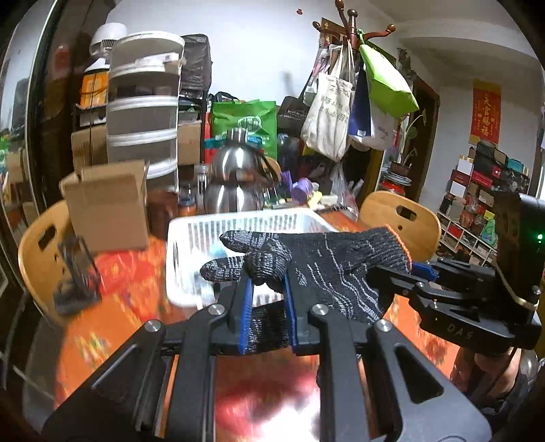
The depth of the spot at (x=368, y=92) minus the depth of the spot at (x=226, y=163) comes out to 8.3 inches.
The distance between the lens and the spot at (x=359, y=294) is 5.6 inches.
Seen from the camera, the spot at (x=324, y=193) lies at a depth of 32.8 inches.
